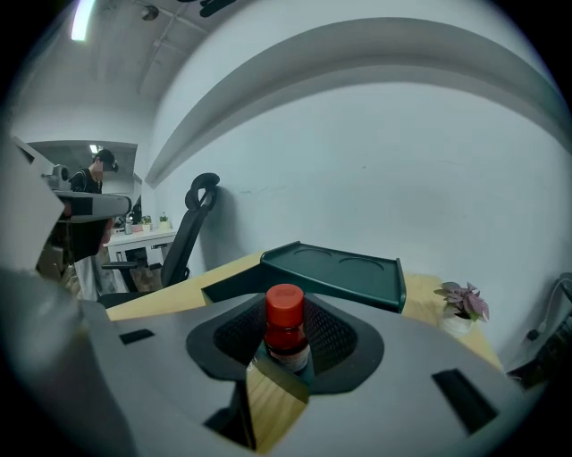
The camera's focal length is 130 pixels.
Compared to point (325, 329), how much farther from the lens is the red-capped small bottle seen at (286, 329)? I'd say 2.2 cm.
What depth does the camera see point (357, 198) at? Somewhere near 35.2 cm.
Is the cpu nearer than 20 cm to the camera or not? I don't see the cpu anywhere in the frame.
